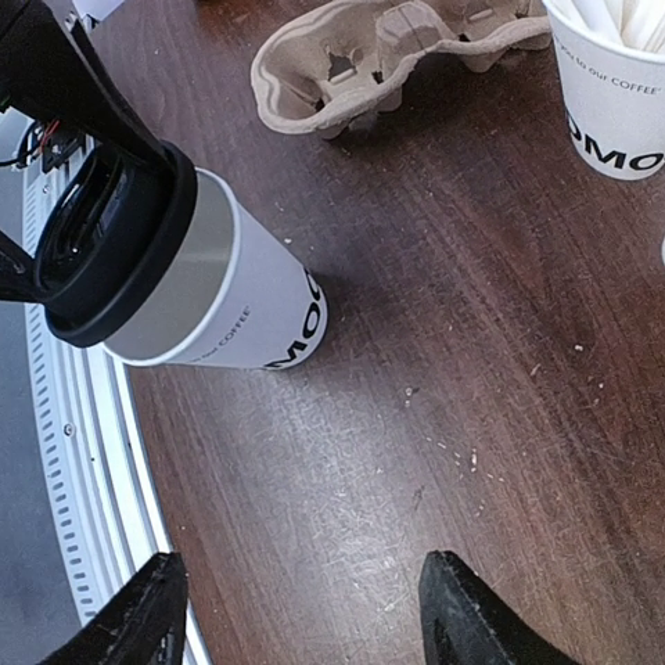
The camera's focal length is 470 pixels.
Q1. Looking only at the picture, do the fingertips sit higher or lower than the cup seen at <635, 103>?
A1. The fingertips are lower in the picture.

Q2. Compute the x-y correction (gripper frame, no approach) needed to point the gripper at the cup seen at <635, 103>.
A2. Shift 0.131 m to the right and 0.114 m up.

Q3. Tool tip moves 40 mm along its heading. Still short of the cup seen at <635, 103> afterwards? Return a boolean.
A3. true

